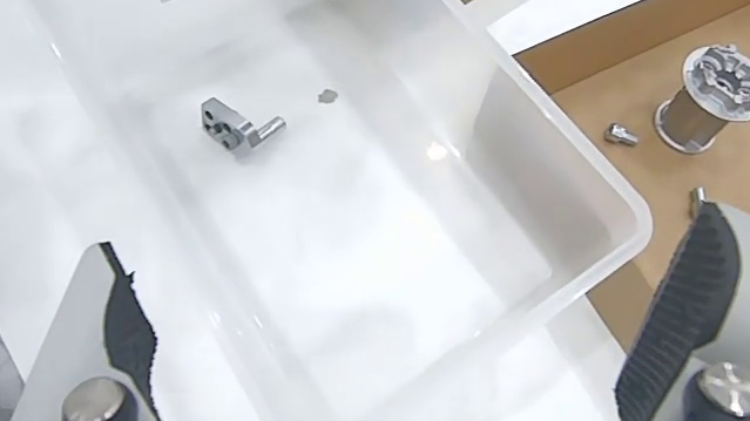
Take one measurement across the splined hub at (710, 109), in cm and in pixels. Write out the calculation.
True size ≈ 7.5 cm
Edge pixels: (685, 152), (744, 54)
Size in the image = √((744 - 685)² + (152 - 54)²) = 114 px
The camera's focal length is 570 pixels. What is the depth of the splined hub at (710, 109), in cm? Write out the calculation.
Distance = focal length · true size / size in the image = 570 · 7.5 / 114 = 37.5 cm
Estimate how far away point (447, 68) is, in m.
0.344
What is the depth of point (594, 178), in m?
0.284
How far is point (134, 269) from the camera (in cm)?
33.0
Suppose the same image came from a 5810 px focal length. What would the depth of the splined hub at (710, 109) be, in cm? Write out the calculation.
Distance = focal length · true size / size in the image = 5810 · 7.5 / 114 = 382.2 cm
